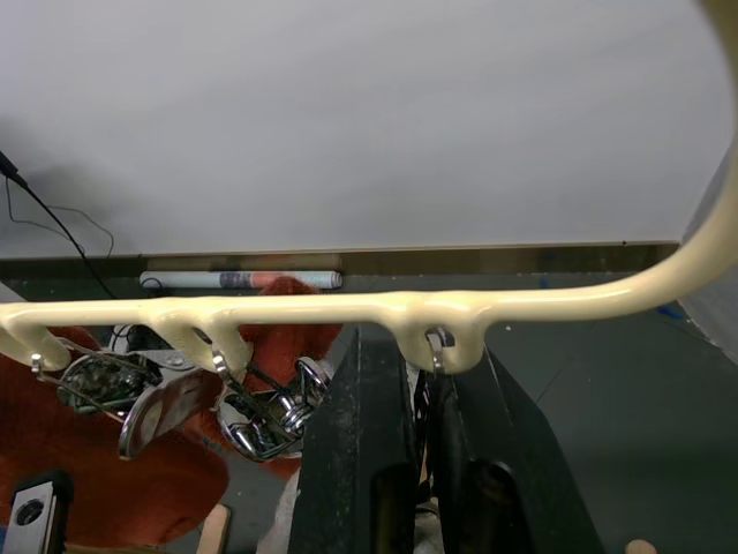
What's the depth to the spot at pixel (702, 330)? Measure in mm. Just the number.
869

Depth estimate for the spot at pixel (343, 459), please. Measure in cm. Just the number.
6.1

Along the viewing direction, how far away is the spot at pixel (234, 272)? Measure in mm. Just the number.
1093

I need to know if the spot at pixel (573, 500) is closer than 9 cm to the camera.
yes

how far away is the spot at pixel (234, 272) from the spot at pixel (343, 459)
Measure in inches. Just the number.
42.5

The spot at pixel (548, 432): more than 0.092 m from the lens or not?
no

